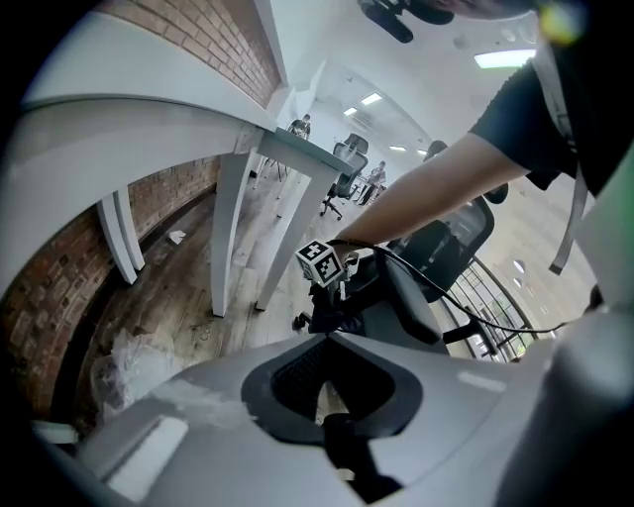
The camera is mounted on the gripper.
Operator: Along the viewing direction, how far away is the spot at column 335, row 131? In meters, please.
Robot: around 4.02 metres
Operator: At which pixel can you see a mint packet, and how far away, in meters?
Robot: not visible
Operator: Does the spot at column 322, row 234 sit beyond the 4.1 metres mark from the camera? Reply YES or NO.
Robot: NO
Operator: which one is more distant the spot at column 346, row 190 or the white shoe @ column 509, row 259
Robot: not in the image
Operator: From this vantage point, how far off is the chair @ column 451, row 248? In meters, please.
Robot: around 0.51 metres
